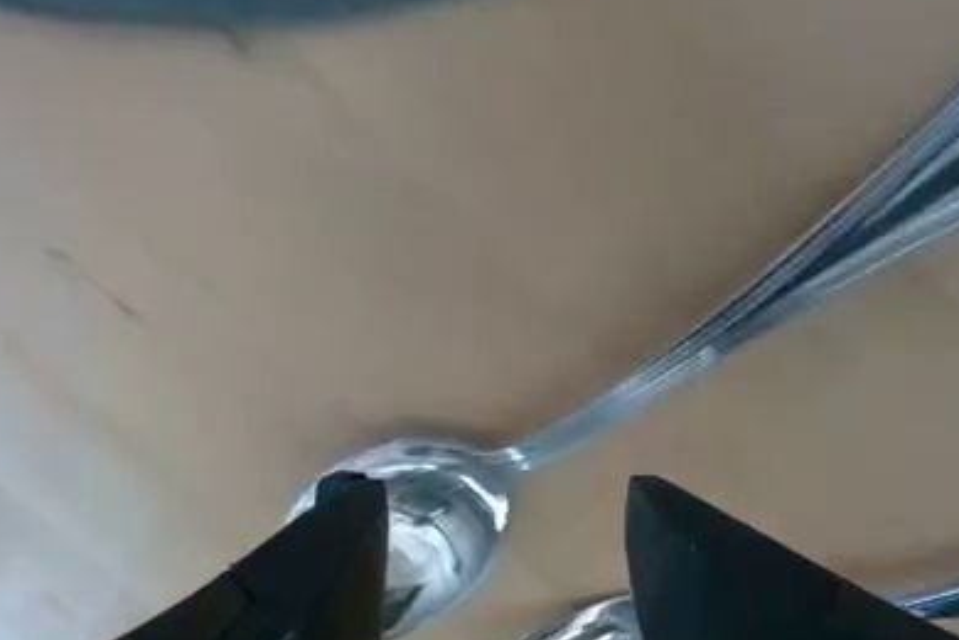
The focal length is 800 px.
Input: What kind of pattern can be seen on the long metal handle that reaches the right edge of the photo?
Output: The handle has lengthwise grooves or ridges running along it.
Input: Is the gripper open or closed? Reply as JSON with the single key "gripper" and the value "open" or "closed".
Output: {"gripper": "open"}
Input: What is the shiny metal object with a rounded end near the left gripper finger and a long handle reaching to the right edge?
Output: It is a spoon.
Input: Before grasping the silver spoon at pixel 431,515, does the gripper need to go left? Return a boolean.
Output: True
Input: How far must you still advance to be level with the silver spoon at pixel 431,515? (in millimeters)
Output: The silver spoon at pixel 431,515 is 52 mm ahead.
